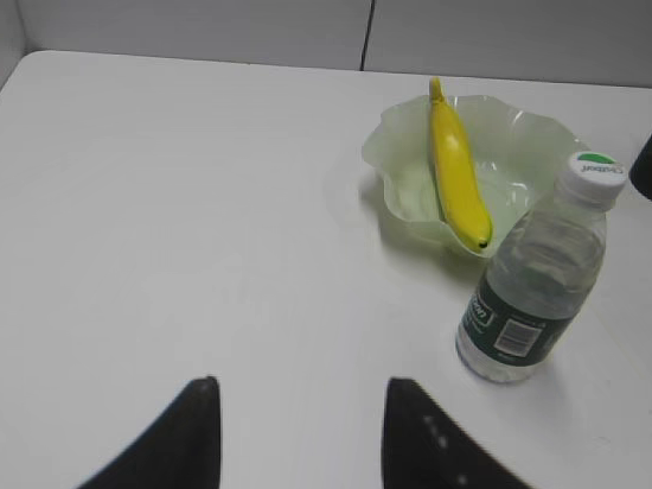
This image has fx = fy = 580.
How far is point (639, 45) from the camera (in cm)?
68.3
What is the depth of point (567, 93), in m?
0.697
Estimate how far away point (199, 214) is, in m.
0.510
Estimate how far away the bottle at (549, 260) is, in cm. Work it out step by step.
Real span ≈ 16.4 cm
Opposite edges: (481, 375), (611, 158)
Span in the image = √((611 − 481)² + (375 − 158)²) = 253 px
Distance = focal length × real span / span in the image = 580 × 16.4 / 253 = 37.6 cm
